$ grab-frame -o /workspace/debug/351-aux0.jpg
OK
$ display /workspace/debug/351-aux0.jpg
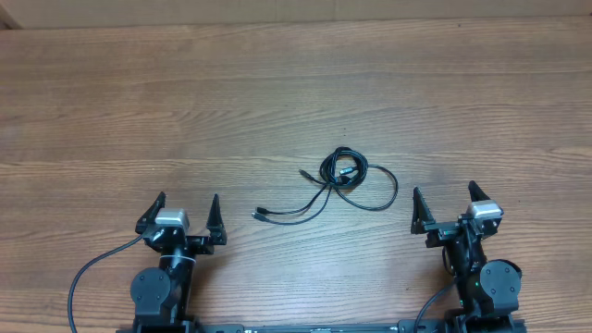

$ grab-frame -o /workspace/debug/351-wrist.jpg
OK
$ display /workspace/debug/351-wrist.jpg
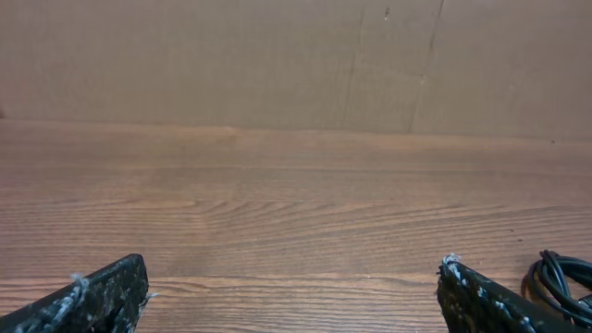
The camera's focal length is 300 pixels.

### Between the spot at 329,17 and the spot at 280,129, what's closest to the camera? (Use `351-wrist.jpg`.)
spot at 329,17

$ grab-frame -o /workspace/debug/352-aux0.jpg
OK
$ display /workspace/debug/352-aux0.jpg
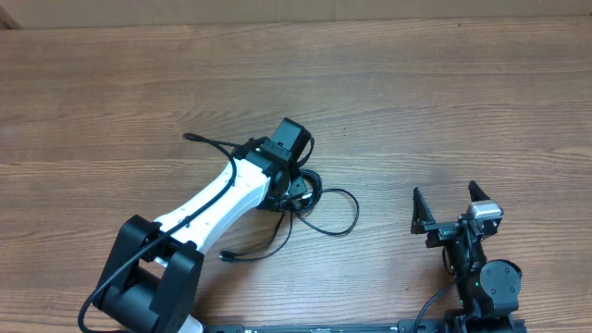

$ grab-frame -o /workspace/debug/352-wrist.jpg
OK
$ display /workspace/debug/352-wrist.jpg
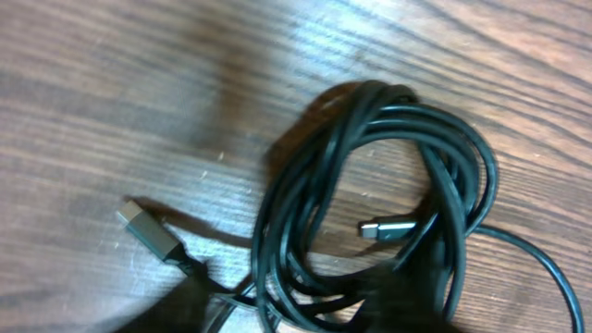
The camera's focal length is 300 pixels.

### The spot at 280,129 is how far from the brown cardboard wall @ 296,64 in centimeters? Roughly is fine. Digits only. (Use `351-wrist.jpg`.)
13

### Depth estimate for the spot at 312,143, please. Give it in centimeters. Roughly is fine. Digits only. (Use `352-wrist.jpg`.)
12

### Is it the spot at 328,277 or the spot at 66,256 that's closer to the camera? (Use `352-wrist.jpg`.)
spot at 328,277

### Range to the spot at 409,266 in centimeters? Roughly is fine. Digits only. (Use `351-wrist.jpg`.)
32

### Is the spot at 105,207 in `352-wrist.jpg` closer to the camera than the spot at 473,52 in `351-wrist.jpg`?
yep

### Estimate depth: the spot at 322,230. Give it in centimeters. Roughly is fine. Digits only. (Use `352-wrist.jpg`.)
14

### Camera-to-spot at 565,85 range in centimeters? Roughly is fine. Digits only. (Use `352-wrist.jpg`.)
14

